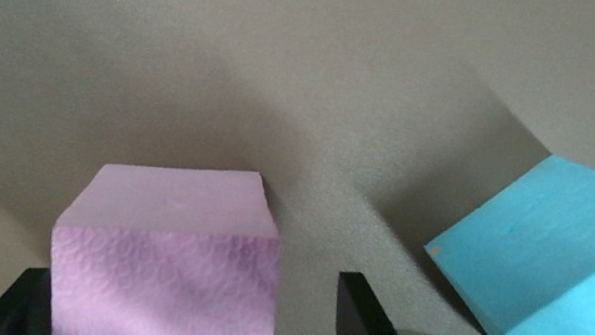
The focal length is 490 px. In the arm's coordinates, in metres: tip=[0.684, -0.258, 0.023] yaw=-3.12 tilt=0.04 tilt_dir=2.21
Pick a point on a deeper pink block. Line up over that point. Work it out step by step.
Deeper pink block: pixel (164, 254)
Spot straight below the gripper: (195, 295)
Error right in the image ~ -0.005 m
Error up in the image ~ 0.031 m
Image right, in the arm's axes = (cos(yaw), sin(yaw)) = (cos(-3.12), sin(-3.12)) = (-1.000, -0.022)
Image up, in the arm's axes = (-sin(yaw), cos(yaw)) = (0.022, -1.000)
Move = error right * image right + error up * image up = -0.005 * (-1.000, -0.022) + 0.031 * (0.022, -1.000) = (0.006, -0.031) m
Goal = tip + move = (0.684, -0.258) + (0.006, -0.031) = (0.690, -0.289) m
Length of the move = sqrt(0.006**2 + (-0.031)**2) = 0.032 m
Lined up to begin with (within 0.02 m)? 0.032 >= 0.02, so no
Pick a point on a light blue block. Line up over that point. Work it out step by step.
Light blue block: pixel (531, 260)
Spot straight below the gripper: (195, 295)
Error right in the image ~ 0.106 m
Error up in the image ~ 0.015 m
Image right, in the arm's axes = (cos(yaw), sin(yaw)) = (cos(-3.12), sin(-3.12)) = (-1.000, -0.022)
Image up, in the arm's axes = (-sin(yaw), cos(yaw)) = (0.022, -1.000)
Move = error right * image right + error up * image up = 0.106 * (-1.000, -0.022) + 0.015 * (0.022, -1.000) = (-0.106, -0.017) m
Goal = tip + move = (0.684, -0.258) + (-0.106, -0.017) = (0.578, -0.275) m
Length of the move = sqrt((-0.106)**2 + (-0.017)**2) = 0.107 m
Lined up to begin with (within 0.02 m)? 0.107 >= 0.02, so no
